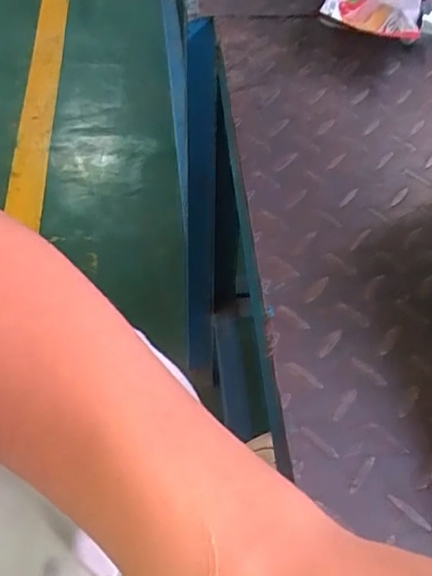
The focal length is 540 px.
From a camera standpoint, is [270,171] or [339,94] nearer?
[270,171]

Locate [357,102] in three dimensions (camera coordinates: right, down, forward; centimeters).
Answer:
(11.8, -15.4, 46.0)

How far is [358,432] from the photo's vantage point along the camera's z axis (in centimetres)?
28.8

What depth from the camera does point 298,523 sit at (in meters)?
0.16

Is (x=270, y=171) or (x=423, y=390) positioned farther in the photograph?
(x=270, y=171)

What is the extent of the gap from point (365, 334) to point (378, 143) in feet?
0.59

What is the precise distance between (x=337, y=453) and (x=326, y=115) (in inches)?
11.21

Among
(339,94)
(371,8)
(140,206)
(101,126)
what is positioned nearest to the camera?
(339,94)

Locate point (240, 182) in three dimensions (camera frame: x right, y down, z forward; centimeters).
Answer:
(1.9, -7.7, 40.5)

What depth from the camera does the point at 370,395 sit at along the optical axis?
0.990ft

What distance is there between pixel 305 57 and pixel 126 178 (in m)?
0.93

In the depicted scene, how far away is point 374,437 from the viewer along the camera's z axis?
287 mm

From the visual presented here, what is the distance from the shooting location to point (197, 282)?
818 mm

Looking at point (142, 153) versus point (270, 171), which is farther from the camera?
point (142, 153)

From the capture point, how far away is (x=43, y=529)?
0.24 meters

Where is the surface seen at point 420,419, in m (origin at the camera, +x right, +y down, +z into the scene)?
(0.114, 0.073, 0.295)

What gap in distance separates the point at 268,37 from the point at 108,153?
0.97m

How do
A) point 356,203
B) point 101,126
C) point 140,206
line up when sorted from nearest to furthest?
point 356,203, point 140,206, point 101,126

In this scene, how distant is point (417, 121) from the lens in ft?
1.48

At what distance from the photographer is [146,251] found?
1304 mm

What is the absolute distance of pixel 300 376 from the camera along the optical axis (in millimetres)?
306

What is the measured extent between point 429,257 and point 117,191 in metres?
1.08

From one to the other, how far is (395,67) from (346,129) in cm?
10.5
